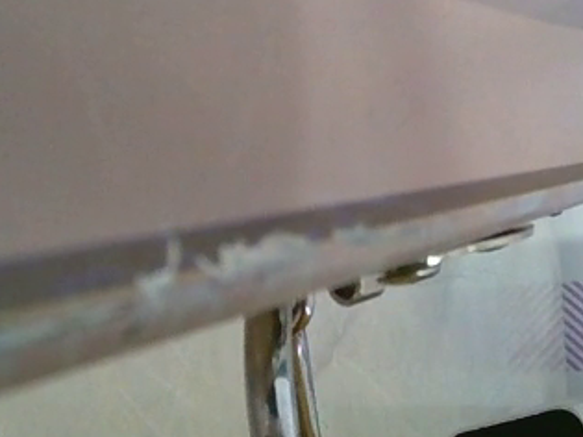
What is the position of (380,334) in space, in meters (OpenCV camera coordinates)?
(0.035, 0.045, 0.281)

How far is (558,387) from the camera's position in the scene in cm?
59.4

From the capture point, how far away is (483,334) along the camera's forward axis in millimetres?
410

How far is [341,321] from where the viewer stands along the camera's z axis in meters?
0.25

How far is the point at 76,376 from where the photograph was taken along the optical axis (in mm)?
148

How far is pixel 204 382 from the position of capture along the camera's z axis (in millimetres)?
184

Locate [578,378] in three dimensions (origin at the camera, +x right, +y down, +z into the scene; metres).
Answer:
(0.276, 0.154, 0.683)

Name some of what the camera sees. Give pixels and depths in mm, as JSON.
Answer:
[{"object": "shackle", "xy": [282, 402], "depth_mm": 66}]

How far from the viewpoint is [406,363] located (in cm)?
30.2

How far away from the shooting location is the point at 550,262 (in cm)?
61.5

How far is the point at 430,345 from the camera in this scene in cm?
33.0
